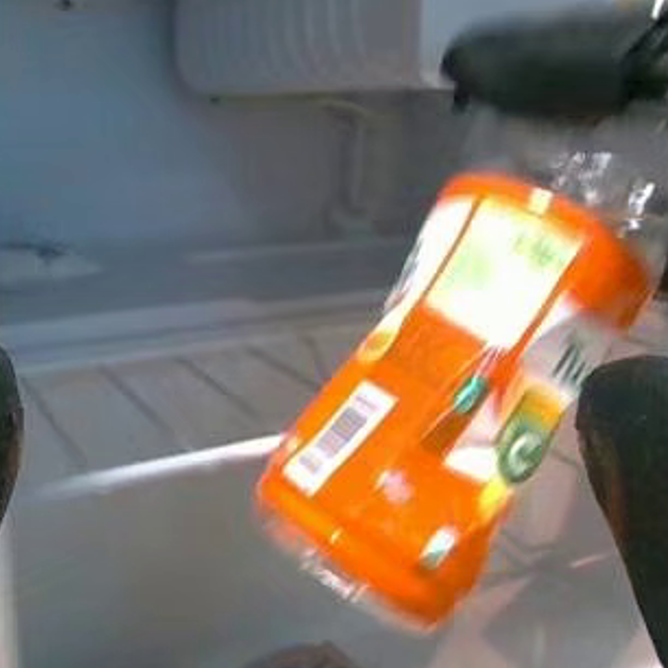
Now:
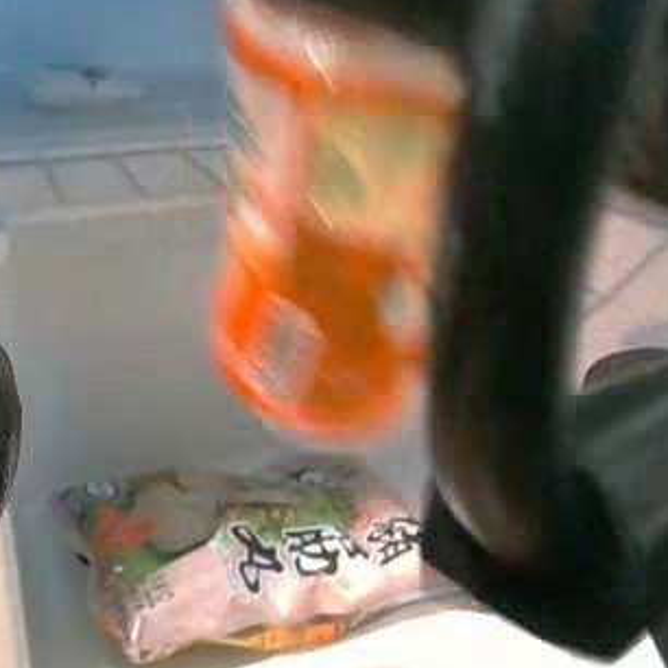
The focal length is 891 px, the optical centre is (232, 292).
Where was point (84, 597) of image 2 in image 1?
out of view
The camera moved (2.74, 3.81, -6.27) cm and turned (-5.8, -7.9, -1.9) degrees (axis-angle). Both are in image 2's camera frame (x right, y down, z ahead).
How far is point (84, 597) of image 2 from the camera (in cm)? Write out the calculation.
Match in image 1: out of view, so can't triangulate
Depth ≈ 37.2 cm
